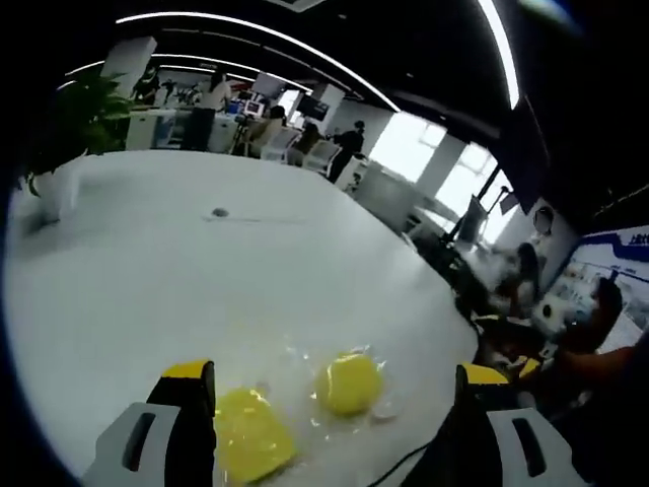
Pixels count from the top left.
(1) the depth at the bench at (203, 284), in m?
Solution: About 0.269 m
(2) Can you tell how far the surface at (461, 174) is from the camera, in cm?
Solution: About 361.0 cm
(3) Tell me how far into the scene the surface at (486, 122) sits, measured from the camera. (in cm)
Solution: About 231.8 cm
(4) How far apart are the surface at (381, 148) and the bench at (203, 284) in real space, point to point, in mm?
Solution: About 5454 mm
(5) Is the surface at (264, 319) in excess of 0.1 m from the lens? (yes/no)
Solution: Yes
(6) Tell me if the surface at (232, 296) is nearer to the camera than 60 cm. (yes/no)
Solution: Yes
